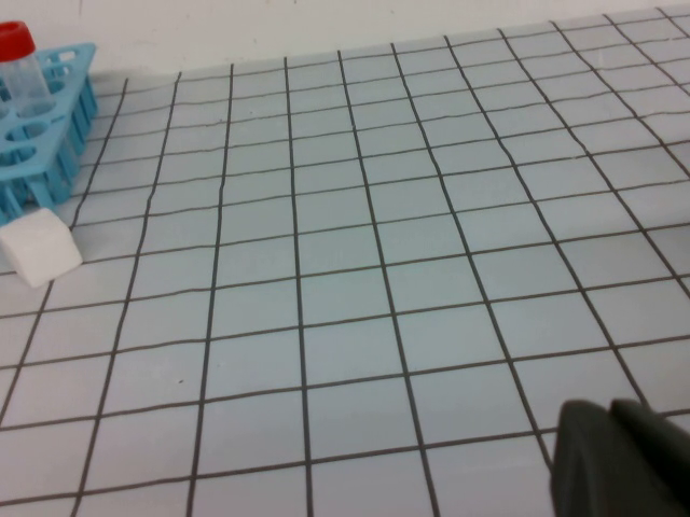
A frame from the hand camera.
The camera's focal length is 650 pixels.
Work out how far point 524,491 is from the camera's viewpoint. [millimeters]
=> 257
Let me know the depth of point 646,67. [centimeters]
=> 51.2
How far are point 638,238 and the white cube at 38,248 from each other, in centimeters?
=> 33.1
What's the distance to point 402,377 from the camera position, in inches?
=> 11.9
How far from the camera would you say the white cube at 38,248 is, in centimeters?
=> 36.2
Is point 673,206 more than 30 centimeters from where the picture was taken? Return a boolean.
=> true
